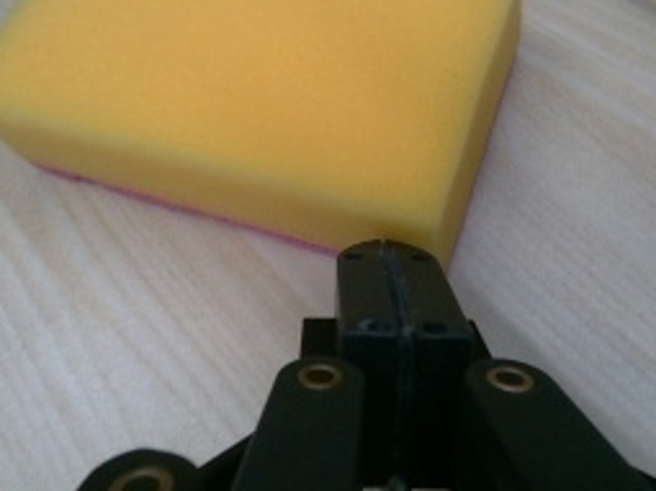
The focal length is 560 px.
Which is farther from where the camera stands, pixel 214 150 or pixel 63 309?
pixel 63 309

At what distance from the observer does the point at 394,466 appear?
0.255 feet

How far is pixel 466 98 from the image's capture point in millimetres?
106

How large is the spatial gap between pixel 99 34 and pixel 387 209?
76mm

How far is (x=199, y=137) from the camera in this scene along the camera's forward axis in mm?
110

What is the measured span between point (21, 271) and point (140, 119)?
2.14 inches

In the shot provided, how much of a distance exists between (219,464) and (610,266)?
9.1cm

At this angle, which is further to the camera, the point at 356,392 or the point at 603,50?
the point at 603,50

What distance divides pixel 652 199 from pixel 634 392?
0.04 metres

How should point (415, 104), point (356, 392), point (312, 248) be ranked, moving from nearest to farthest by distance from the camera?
point (356, 392)
point (415, 104)
point (312, 248)

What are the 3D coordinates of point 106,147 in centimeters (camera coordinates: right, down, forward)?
(-4.6, -2.0, 11.6)

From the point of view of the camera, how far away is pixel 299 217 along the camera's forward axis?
10.1 cm

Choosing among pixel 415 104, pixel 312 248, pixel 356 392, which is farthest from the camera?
pixel 312 248

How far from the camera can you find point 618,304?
11.4 centimetres

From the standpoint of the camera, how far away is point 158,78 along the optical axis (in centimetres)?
11.6

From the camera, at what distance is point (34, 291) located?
5.28 inches

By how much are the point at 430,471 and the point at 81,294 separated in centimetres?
9.3

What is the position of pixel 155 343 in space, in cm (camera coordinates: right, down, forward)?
(-3.9, 2.2, 12.5)

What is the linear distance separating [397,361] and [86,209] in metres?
0.10

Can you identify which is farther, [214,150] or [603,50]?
[603,50]

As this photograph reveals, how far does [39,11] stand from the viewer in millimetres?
127

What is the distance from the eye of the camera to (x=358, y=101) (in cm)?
10.8

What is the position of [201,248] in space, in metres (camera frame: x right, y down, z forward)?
(-0.030, 0.001, 0.132)
